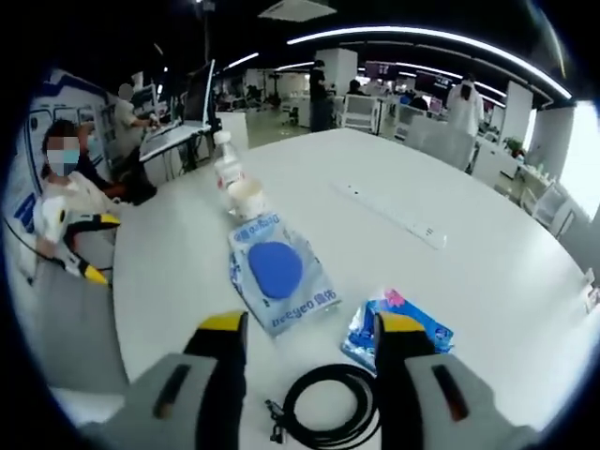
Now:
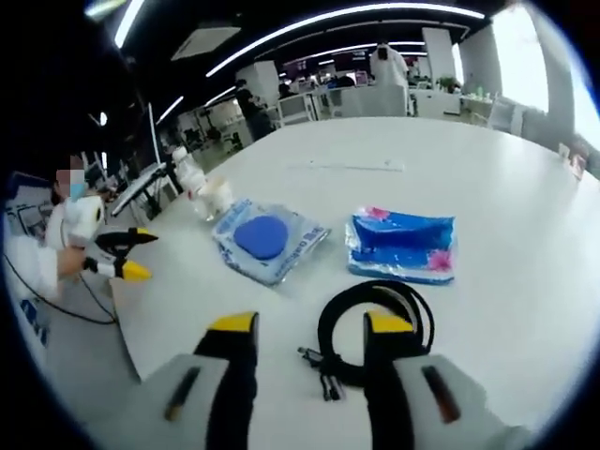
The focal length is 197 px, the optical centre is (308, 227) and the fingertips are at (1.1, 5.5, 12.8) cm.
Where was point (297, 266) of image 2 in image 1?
[295, 327]
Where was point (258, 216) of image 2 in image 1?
[280, 242]
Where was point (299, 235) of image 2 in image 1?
[310, 291]
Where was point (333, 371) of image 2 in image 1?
[285, 425]
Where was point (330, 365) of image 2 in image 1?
[286, 419]
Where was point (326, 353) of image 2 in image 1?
[287, 411]
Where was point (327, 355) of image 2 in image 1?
[287, 412]
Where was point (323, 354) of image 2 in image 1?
[284, 411]
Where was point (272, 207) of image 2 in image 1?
[297, 239]
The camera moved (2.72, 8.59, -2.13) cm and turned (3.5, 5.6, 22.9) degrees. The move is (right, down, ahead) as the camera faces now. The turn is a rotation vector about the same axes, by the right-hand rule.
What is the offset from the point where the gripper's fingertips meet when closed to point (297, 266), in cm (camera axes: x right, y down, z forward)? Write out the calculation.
Match in image 1: (295, 327)
Lens distortion: too large to triangulate
Depth by eye ≈ 25.3 cm
Right of the camera = (x - centre x) · depth / focal length = (297 - 308) · 25.3 / 197 = -1.4 cm
Down from the camera = (y - centre y) · depth / focal length = (266 - 227) · 25.3 / 197 = 5.0 cm
Offset = (right, down, depth) - fingertips = (-1.4, 5.0, 25.3) - (1.1, 5.5, 12.8) = (-2.5, -0.5, 12.5) cm
Between the fingers? no
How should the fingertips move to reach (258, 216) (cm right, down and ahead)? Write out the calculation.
Match in image 1: (280, 242)
Lens distortion: small
Corrected for the turn = (280, 242) rotated by (-3.5, -5.6, -22.9) degrees = (271, 268)
Parallax in y = 268 - 216 = 52 px
Pixels from centre = 268 - 227 = 41 px
Depth = (focal length · move down - pixels from centre · move ahead) / parallax = (197 · 8.59 - 41 · (-2.13)) / 52 = (1692.23 - (-87.33)) / 52 = 1779.56 / 52 = 34.2 cm
Right of the camera ≈ -8.9 cm
Down from the camera ≈ -2.1 cm
Offset = (right, down, depth) - fingertips = (-8.9, -2.1, 34.2) - (1.1, 5.5, 12.8) = (-10.0, -7.6, 21.4) cm
Between the fingers? no
